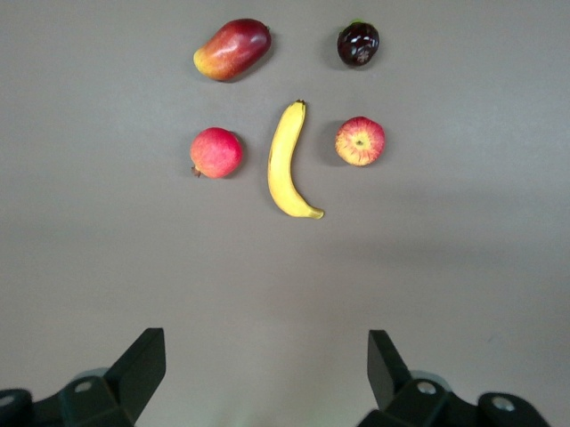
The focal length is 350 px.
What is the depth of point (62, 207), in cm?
62.0
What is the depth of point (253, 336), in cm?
64.6
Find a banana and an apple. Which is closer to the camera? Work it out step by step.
Banana: pixel (283, 191), depth ≈ 55.3 cm
Apple: pixel (359, 140), depth ≈ 50.3 cm
Depths: 50.3 < 55.3
Closer: apple
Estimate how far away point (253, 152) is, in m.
0.58
